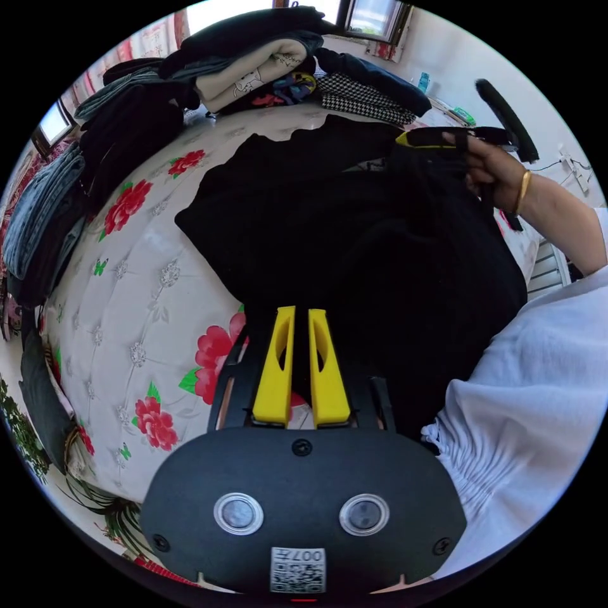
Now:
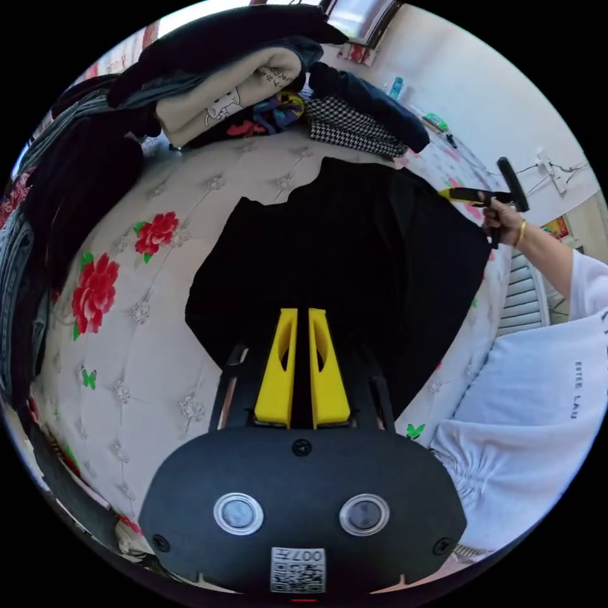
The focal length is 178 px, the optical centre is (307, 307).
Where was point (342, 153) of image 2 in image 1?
[349, 116]
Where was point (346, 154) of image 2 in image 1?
[353, 117]
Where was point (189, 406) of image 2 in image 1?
[167, 271]
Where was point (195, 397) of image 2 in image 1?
[175, 262]
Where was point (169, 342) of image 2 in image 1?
[173, 223]
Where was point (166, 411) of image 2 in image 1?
[148, 278]
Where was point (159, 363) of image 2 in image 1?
[160, 239]
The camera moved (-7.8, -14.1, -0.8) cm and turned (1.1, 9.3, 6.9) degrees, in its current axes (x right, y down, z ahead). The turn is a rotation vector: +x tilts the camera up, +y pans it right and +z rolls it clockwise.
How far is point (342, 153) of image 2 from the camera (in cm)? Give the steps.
In image 1: (349, 116)
Lens distortion: too large to triangulate
Depth by eye: about 31.6 cm
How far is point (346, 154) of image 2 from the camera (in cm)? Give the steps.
In image 1: (353, 117)
Lens distortion: too large to triangulate
Depth by eye: about 31.8 cm
